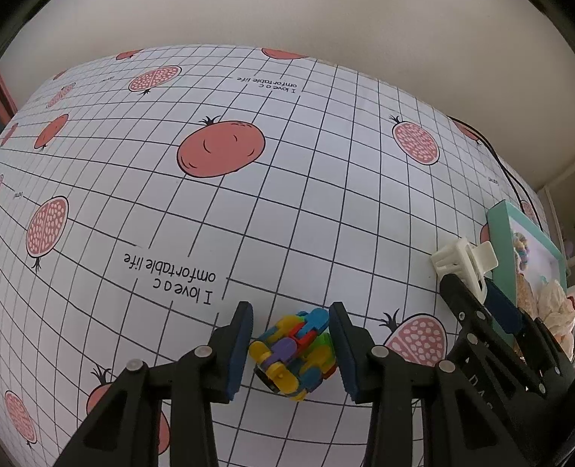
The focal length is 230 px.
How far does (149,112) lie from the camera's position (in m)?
0.180

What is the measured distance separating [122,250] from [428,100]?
48.1cm

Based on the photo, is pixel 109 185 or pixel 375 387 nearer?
pixel 375 387

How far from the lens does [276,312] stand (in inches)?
4.99

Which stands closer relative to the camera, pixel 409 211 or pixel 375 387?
pixel 375 387

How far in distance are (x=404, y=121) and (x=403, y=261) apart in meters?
0.173

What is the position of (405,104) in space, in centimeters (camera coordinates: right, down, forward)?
(14.9, -16.8, 23.7)

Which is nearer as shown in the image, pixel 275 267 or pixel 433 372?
pixel 433 372

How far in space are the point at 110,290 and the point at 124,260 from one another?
2.3 centimetres

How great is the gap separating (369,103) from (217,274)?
23.6 cm

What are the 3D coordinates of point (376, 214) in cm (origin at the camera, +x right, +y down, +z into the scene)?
(6.5, -1.4, 16.2)

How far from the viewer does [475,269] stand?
134 millimetres

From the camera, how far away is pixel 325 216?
0.508 ft

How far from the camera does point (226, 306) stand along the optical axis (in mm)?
124

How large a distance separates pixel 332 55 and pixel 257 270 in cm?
37.8

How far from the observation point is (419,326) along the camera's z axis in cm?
13.3

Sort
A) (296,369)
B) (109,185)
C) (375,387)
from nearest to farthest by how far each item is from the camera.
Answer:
1. (375,387)
2. (296,369)
3. (109,185)

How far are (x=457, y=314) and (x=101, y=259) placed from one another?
234 millimetres

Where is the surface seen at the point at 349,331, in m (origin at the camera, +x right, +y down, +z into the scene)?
(0.025, 0.039, 0.085)

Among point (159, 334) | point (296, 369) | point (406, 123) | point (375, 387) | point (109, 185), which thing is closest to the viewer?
point (375, 387)

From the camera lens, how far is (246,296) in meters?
0.128

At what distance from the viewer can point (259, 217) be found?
148 millimetres

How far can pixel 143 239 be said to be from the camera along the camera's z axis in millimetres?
132
